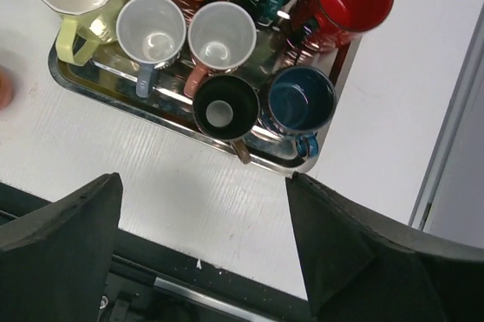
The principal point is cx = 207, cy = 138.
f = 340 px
Roughly where is the blue mug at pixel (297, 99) relative to the camera, in meters? Use x right, y down, z forward for the axes and give x, y, z. [0.112, -0.048, 0.418]
